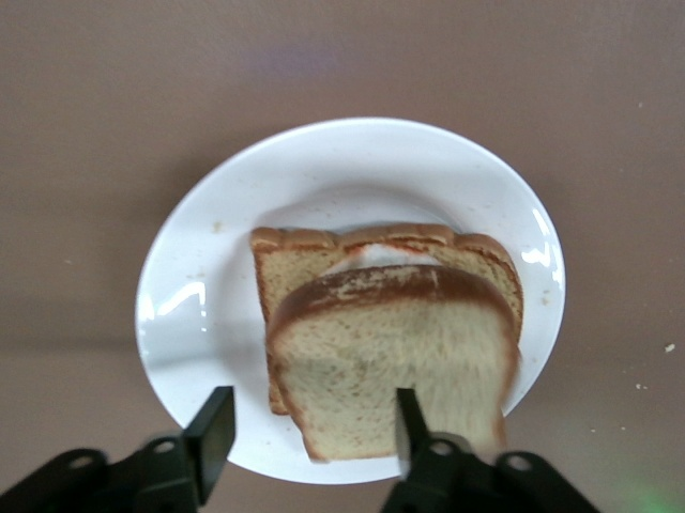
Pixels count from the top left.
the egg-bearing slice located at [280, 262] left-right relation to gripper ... left
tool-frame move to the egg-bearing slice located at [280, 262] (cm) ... left 2.0, then up 5.3, then forward 4.2
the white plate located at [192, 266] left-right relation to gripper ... left
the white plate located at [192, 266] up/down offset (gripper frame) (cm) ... up 5.1
